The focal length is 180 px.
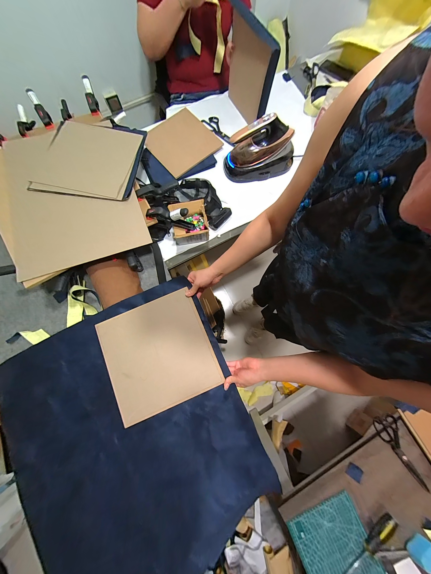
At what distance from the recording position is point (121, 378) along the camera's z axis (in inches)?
20.79

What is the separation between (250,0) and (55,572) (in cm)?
256.9

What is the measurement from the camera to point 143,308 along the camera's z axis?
0.58 meters

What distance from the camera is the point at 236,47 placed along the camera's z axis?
0.75 meters

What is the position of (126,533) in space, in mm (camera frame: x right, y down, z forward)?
(-264, 731, 545)

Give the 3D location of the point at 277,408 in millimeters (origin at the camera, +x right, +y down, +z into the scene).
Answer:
(393, 767, 1158)

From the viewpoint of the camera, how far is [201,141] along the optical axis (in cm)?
87.2

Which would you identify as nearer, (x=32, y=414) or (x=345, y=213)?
(x=345, y=213)

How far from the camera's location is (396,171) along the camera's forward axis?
0.17m

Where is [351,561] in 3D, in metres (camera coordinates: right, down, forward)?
(0.407, 0.822, 0.551)

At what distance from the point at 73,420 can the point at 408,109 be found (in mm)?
957

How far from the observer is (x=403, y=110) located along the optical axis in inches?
6.54

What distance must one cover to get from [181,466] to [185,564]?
25.6 centimetres

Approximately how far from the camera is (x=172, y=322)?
0.58m

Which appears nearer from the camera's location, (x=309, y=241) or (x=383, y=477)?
(x=309, y=241)

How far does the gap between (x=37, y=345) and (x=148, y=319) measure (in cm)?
36.1

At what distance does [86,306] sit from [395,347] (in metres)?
0.83

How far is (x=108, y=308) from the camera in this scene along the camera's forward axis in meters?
0.59

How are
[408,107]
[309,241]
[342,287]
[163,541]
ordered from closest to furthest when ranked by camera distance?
[408,107], [342,287], [309,241], [163,541]

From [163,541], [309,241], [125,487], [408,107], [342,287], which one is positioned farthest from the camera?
[125,487]

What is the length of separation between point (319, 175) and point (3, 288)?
1.07 metres

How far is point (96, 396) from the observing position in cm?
59.5

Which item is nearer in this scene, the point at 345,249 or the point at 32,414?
the point at 345,249
